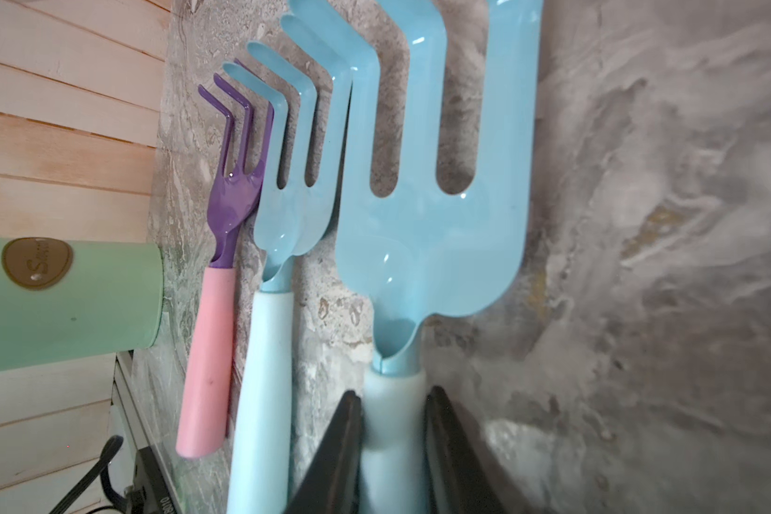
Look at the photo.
Question: To slip past the oval brown badge without contact, should the gripper travel along the right or left part of the frame?
[A] right
[B] left
Answer: A

Question: For a narrow frame that holds only half the photo, left or right, which half should go in so the green cup is included?
[A] right
[B] left
Answer: B

